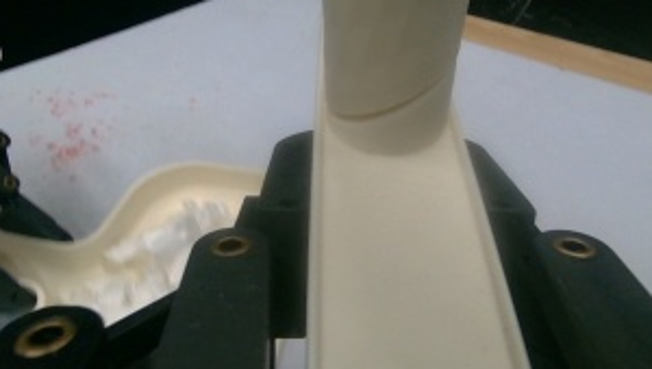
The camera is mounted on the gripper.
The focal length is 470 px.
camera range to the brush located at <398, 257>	7.6cm.
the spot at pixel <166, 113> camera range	36.7cm.
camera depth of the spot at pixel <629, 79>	39.9cm.
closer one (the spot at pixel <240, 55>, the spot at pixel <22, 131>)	The spot at pixel <22, 131>.
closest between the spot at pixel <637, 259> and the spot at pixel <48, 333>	The spot at pixel <48, 333>.
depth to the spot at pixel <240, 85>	39.3cm.
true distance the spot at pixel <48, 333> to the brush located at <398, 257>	5.0cm.
